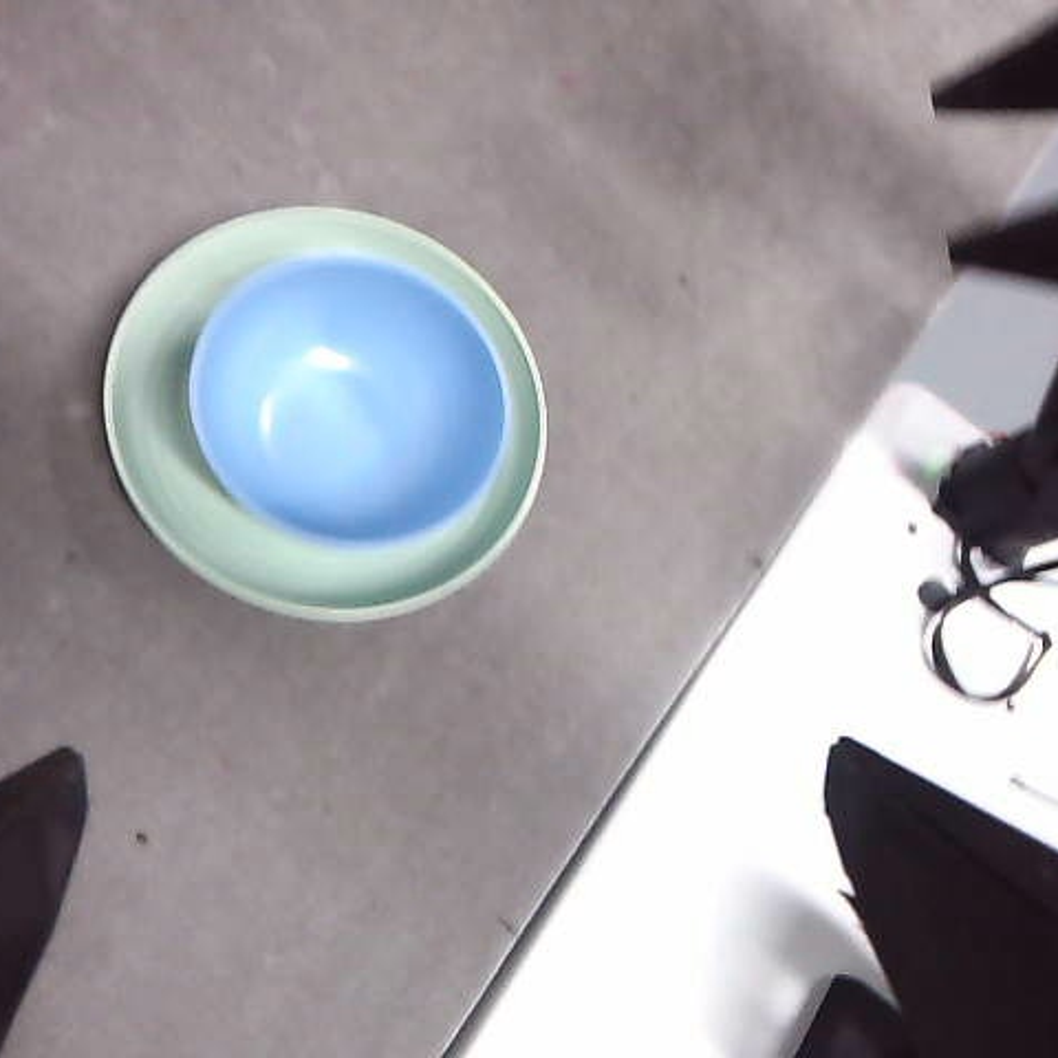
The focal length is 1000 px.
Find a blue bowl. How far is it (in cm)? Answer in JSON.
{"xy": [347, 395], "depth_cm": 48.9}
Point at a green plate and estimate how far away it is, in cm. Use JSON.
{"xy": [294, 574], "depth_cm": 45.1}
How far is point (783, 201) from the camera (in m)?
0.60
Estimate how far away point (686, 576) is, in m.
0.51
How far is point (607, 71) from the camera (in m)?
0.59
